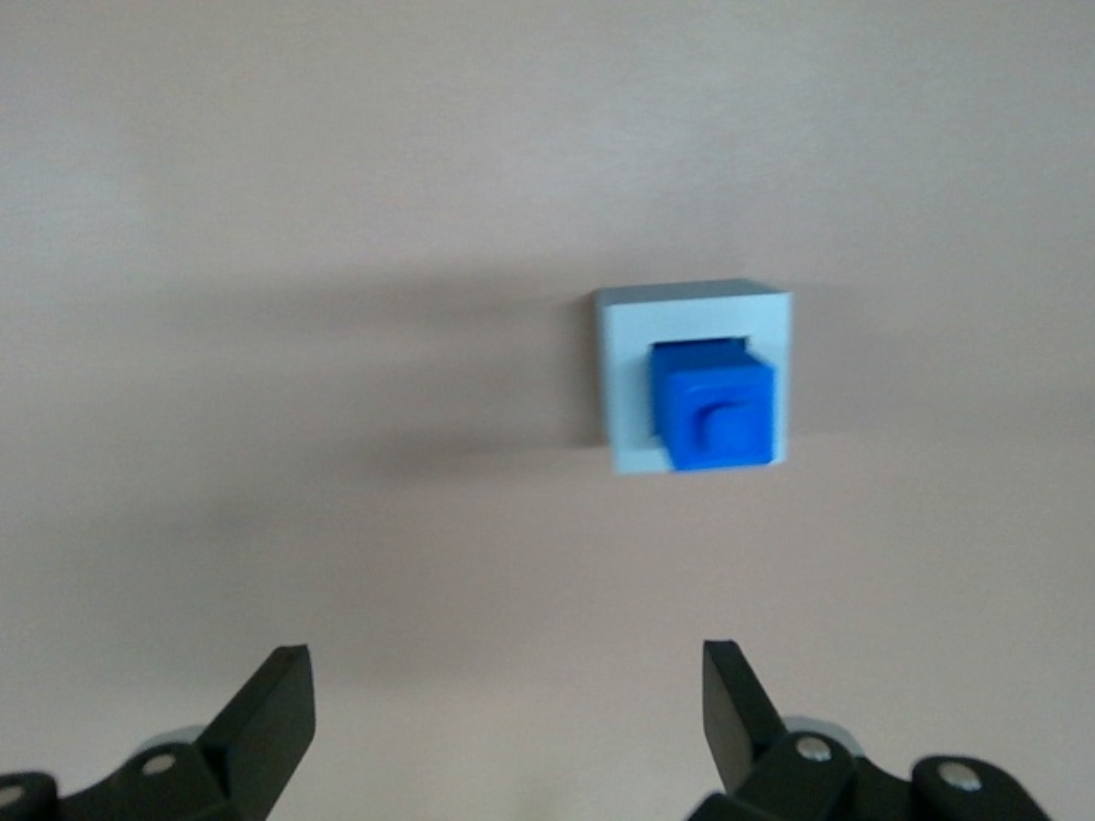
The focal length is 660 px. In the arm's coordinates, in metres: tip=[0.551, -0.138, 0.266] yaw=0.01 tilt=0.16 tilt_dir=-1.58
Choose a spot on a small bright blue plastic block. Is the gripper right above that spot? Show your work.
Small bright blue plastic block: at (712, 392)
Where the gripper would land: (542, 373)
Offset right in the picture ≈ 0.076 m
Offset up in the picture ≈ 0.022 m (measured in the arm's xy plane; from this camera angle, the point appears below the landing spot)
Picture right, in the arm's axes = (cos(yaw), sin(yaw)) = (cos(0.01), sin(0.01)) = (1.000, 0.010)
Picture up, in the arm's axes = (-sin(yaw), cos(yaw)) = (-0.010, 1.000)
Move = offset right · picture right + offset up · picture up = 0.076 · (1.000, 0.010) + 0.022 · (-0.010, 1.000) = (0.076, 0.023) m
New position = tip + move = (0.551, -0.138) + (0.076, 0.023) = (0.627, -0.115) m
Length of the move = √(0.076² + 0.023²) = 0.079 m
Lined up (within 0.02 m)? 0.079 ≥ 0.02, so no
